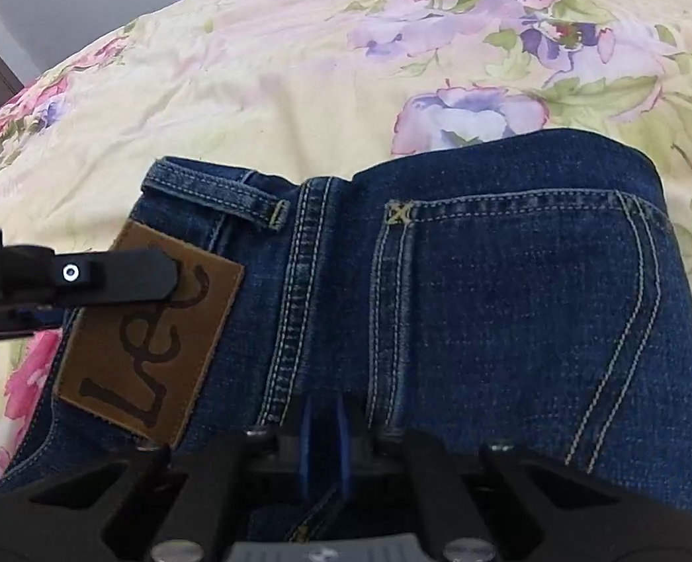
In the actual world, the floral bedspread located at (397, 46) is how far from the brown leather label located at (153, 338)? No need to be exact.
It's about 0.25m.
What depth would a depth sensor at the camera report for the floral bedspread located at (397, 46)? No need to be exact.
Somewhere near 0.31m.
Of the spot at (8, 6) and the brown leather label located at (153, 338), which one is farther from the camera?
Farther: the spot at (8, 6)
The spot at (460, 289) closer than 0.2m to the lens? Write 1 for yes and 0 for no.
1
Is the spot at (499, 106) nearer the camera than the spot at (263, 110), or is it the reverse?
It looks like the spot at (499, 106) is nearer.
